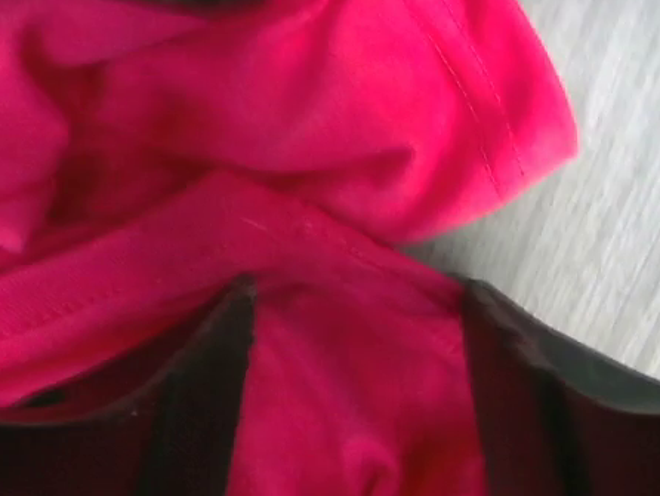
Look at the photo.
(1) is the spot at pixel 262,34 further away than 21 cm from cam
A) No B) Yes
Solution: A) No
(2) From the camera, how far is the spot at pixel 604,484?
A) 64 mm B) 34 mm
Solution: A) 64 mm
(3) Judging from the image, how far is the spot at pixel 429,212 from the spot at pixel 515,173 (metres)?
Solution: 0.021 m
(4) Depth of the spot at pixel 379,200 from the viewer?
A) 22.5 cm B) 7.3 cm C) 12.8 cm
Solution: C) 12.8 cm
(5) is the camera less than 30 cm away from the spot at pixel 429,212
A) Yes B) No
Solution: A) Yes
